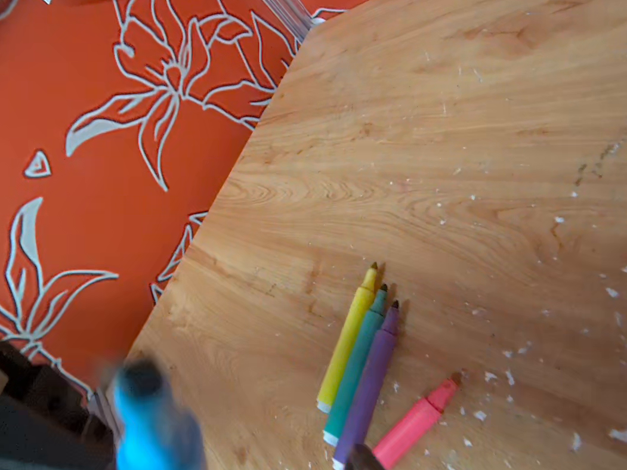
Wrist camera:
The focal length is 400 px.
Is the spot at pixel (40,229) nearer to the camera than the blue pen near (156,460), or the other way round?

blue pen near (156,460)

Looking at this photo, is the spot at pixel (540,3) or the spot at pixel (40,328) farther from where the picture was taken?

spot at pixel (40,328)

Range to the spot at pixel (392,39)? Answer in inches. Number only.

21.7

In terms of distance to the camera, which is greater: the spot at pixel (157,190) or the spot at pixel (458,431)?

spot at pixel (157,190)

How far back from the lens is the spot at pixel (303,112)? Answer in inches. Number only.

24.5

